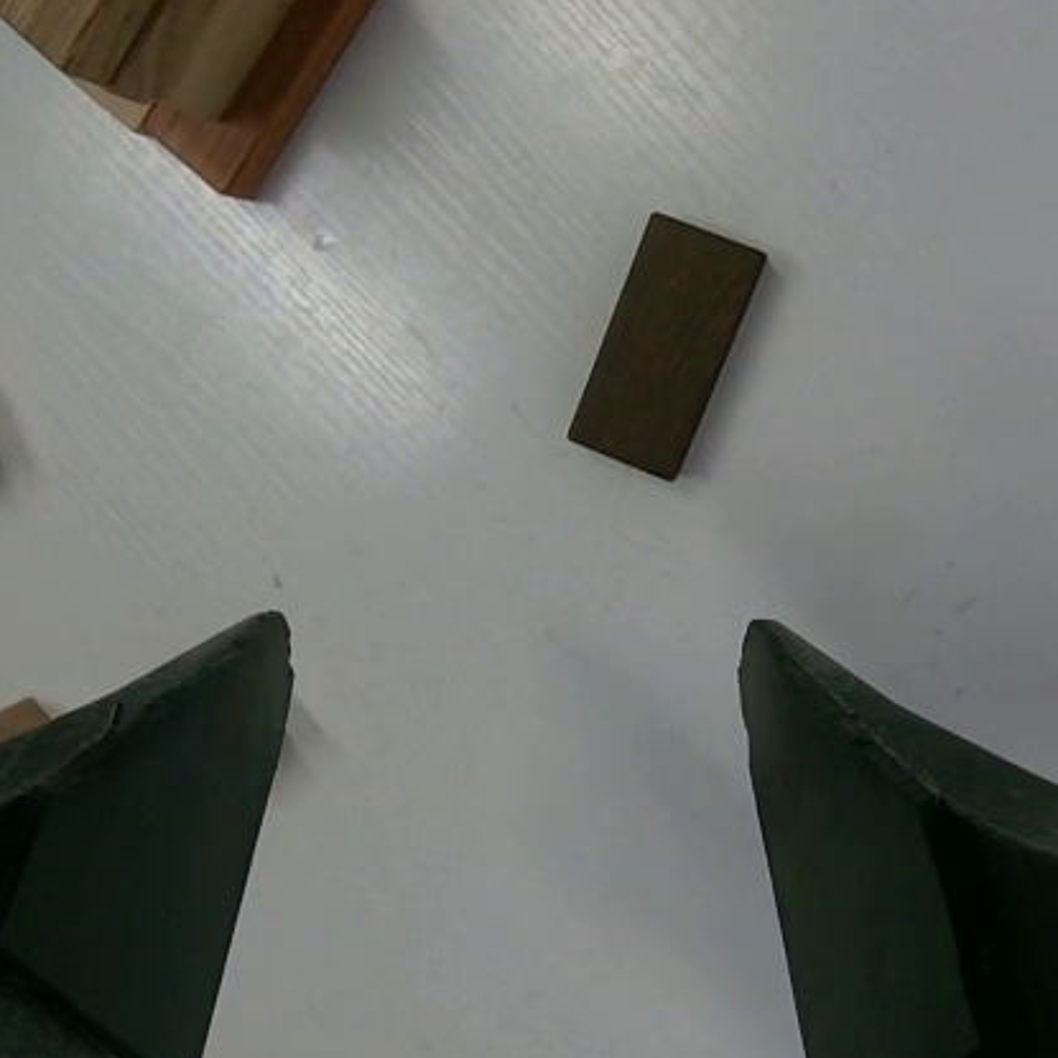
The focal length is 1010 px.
### so where's the tower relative to the camera? x, y, z please, in metres, axes x right, y down, z forward.
[-0.077, -0.111, 0.219]

